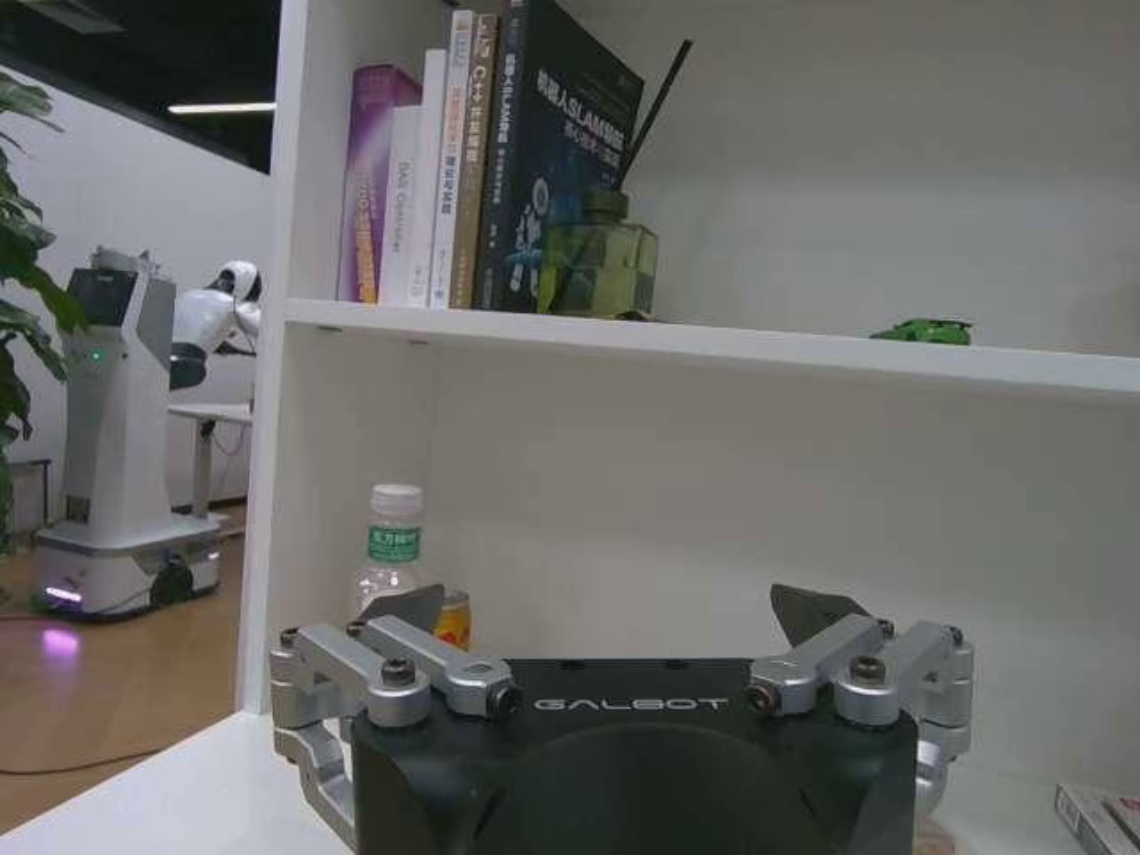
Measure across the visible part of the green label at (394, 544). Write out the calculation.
Real size ≈ 3.8 cm
Opposite edges: (369, 543), (419, 546)
Apparent size = √((419 − 369)² + (546 − 543)²) = 50 px
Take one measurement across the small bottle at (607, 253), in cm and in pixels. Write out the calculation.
Real size ≈ 9.3 cm
Opposite edges: (544, 249), (656, 257)
Apparent size = √((656 − 544)² + (257 − 249)²) = 112 px
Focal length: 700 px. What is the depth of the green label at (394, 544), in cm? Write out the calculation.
Depth = focal length × real size ÷ apparent size = 700 × 3.8 ÷ 50 = 53.2 cm
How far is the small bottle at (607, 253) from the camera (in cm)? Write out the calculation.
Depth = focal length × real size ÷ apparent size = 700 × 9.3 ÷ 112 = 58.1 cm
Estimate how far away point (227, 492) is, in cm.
428.1
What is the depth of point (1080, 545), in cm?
56.9
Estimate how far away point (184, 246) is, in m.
4.061
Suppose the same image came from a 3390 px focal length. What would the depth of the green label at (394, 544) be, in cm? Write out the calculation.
Depth = focal length × real size ÷ apparent size = 3390 × 3.8 ÷ 50 = 257.6 cm
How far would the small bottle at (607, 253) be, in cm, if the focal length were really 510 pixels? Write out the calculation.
Depth = focal length × real size ÷ apparent size = 510 × 9.3 ÷ 112 = 42.3 cm
